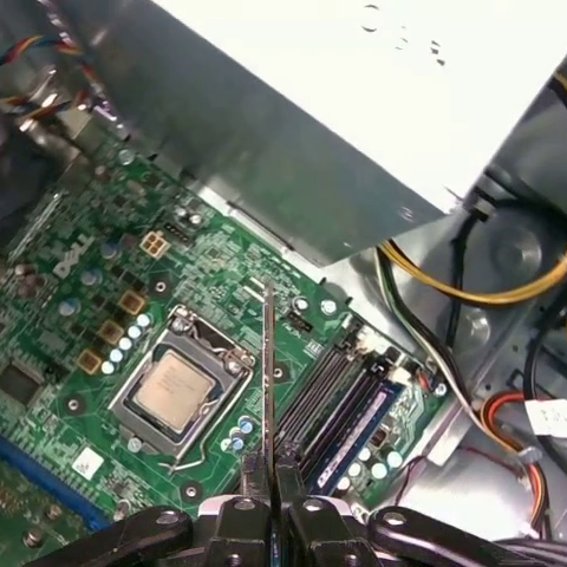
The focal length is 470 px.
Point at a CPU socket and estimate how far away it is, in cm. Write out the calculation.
Pixel: (188, 377)
Edges: (143, 441), (220, 331)
Span in pixels = sqrt((220 - 143)^2 + (441 - 331)^2) = 134 px
Actual span ≈ 6.8 cm
Depth = focal length * actual span / span in pixels = 470 * 6.8 / 134 = 23.9 cm
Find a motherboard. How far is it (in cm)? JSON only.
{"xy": [96, 398], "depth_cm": 24.0}
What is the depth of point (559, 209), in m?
0.245
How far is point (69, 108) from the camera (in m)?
0.201
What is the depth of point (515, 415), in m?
0.208
